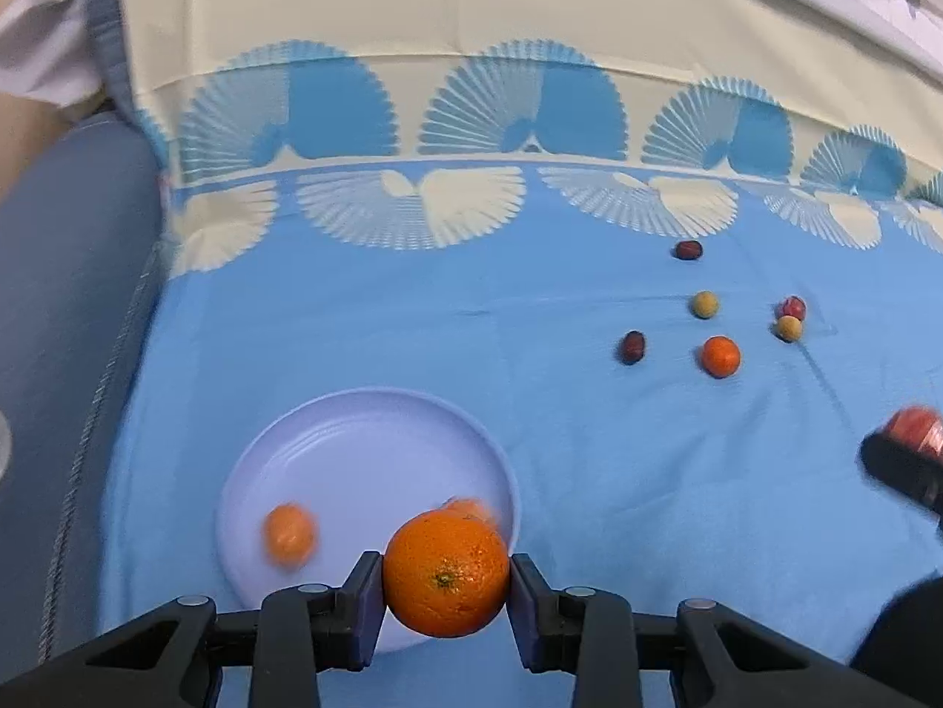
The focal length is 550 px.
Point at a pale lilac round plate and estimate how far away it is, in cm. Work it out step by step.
Location: (318, 434)
Edge pixels: (217, 517), (503, 452)
Apparent size = √((503 − 217)² + (517 − 452)²) = 293 px
True size ≈ 20.1 cm
Depth = focal length × true size ÷ apparent size = 550 × 20.1 ÷ 293 = 37.7 cm
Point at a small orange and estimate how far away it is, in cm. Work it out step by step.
Location: (290, 534)
Edge pixels: (268, 514), (310, 556)
Apparent size = √((310 − 268)² + (556 − 514)²) = 59 px
True size ≈ 3.8 cm
Depth = focal length × true size ÷ apparent size = 550 × 3.8 ÷ 59 = 35.4 cm
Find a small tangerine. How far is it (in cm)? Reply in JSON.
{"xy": [720, 356], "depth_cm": 44.3}
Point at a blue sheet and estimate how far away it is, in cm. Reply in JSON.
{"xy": [614, 493], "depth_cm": 38.5}
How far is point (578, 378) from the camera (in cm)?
45.4
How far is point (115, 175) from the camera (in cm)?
46.1
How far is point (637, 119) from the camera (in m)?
0.619
